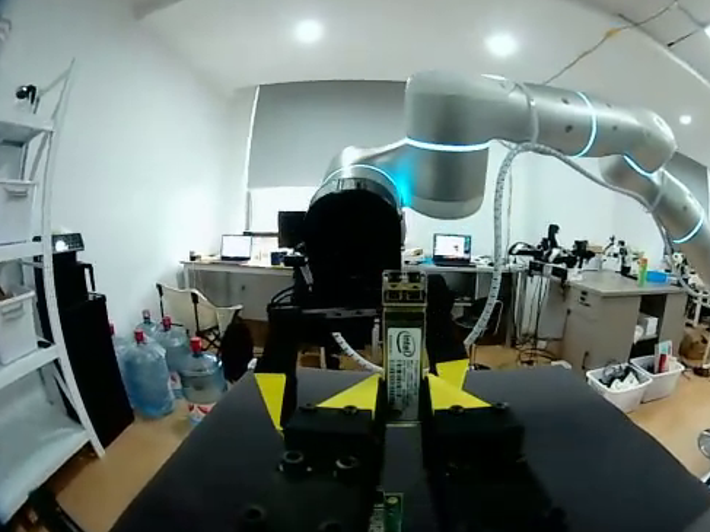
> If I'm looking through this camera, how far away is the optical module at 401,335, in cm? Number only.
10.1
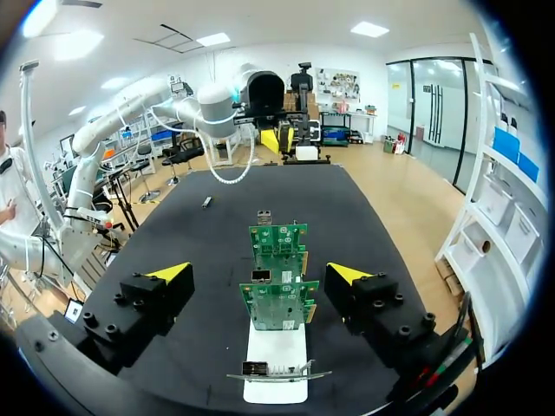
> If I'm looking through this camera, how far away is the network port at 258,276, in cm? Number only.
13.8
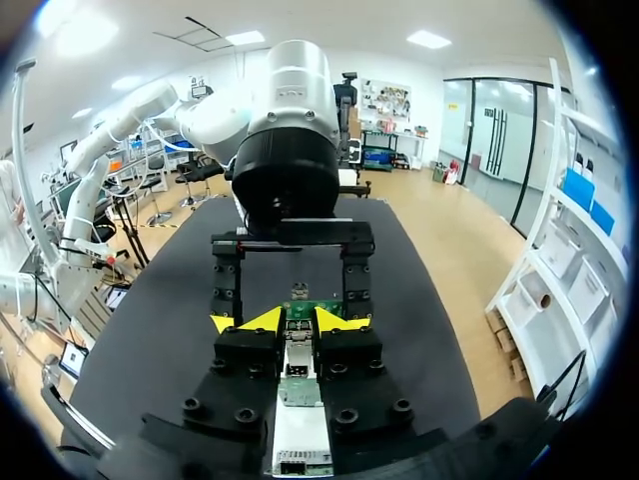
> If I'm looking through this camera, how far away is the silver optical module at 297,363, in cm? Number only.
12.2
